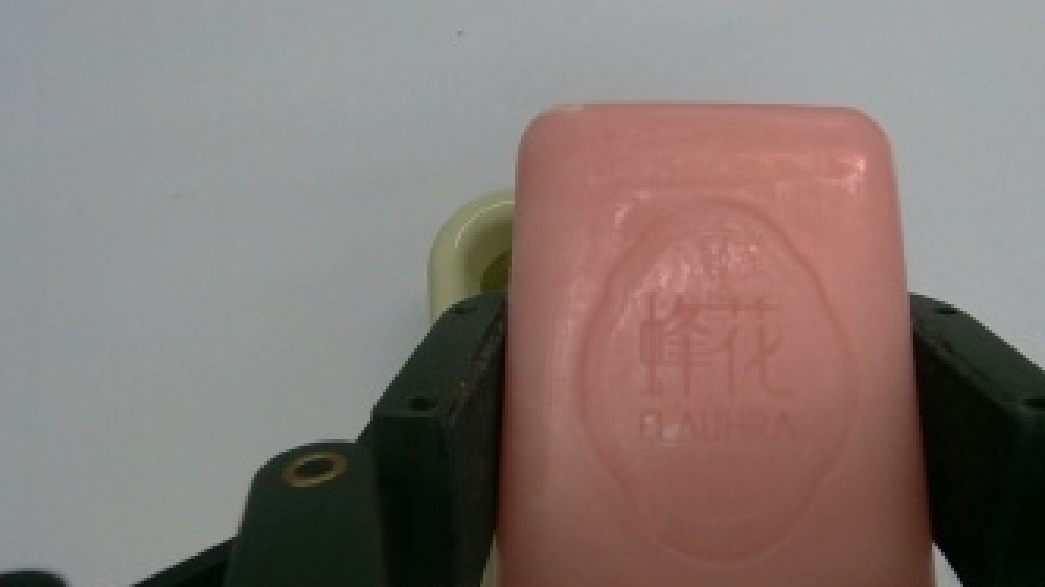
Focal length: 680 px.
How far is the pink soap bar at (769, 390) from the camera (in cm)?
8.2
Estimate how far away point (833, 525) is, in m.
0.076
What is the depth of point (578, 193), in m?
0.085
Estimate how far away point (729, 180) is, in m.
0.085
